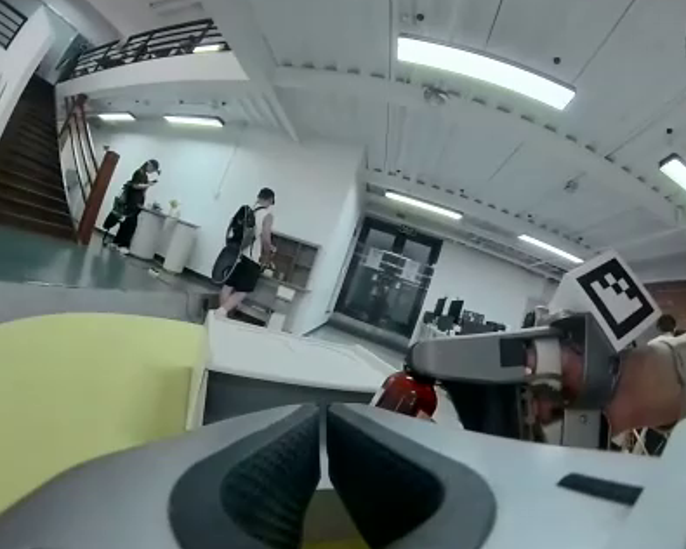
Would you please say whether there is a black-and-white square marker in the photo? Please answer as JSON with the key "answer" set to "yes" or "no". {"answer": "yes"}
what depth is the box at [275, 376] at 0.23 m
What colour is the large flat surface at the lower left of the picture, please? The surface is yellow-green.
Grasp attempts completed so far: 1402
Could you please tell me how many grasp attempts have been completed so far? So far, 1402 grasp attempts have been completed.
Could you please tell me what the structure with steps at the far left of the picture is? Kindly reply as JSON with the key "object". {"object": "staircase"}
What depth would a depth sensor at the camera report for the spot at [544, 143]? 2.03 m
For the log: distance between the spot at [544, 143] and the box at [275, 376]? 2.99 m
